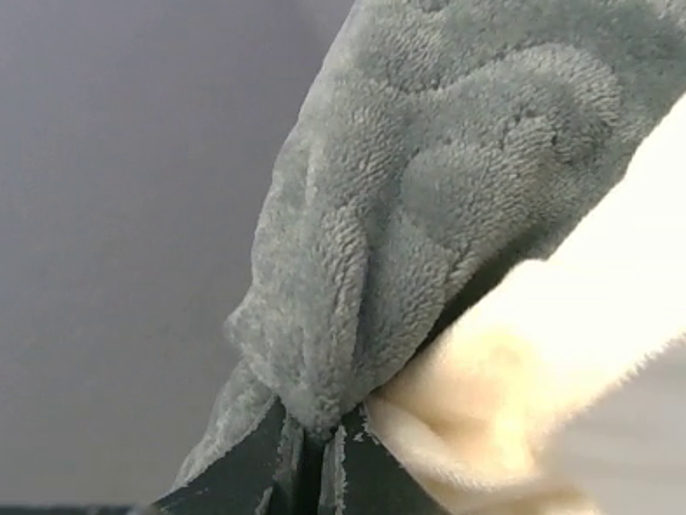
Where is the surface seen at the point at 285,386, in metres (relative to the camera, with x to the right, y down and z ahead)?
(-0.010, 0.023, 0.120)

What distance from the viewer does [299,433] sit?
107mm

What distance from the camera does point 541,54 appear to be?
13.8 cm

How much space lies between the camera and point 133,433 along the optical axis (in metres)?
0.571

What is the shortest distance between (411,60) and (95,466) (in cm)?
50.6

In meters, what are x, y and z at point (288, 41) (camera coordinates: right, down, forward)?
(-0.049, -0.194, 0.632)

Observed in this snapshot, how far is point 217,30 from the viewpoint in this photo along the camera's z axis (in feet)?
1.864

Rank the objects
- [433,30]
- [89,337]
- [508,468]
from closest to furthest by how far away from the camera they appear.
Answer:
[508,468]
[433,30]
[89,337]

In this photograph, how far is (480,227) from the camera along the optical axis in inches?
4.98

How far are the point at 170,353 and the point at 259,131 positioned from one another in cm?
21.1

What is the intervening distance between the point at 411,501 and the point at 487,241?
0.060m

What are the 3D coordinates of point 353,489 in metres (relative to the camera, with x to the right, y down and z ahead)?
(0.001, 0.029, 0.084)

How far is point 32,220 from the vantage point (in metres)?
0.475

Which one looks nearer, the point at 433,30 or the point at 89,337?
the point at 433,30

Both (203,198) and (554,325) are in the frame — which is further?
(203,198)

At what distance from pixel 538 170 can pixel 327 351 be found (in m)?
0.054

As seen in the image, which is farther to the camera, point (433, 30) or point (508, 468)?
point (433, 30)

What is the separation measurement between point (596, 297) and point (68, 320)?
0.461m

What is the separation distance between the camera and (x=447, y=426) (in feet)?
0.416

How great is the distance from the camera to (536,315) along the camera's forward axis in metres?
0.123

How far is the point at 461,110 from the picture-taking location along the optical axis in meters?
0.134

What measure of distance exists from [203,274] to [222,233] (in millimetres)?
41

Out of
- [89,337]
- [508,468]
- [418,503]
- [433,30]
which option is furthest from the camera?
[89,337]
